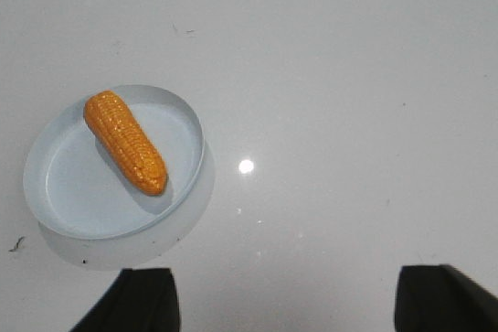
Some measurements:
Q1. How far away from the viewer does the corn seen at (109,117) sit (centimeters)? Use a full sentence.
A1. Measured from the camera, the corn seen at (109,117) is 45 centimeters away.

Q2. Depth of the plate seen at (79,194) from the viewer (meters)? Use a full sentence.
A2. Seen from the camera, the plate seen at (79,194) lies at a depth of 0.46 meters.

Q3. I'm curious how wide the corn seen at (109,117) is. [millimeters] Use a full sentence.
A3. To grasp the corn seen at (109,117), the gripper must open about 39 millimeters.

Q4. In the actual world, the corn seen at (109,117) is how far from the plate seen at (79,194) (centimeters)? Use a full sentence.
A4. Going straight from the corn seen at (109,117) to the plate seen at (79,194) covers 8 centimeters.

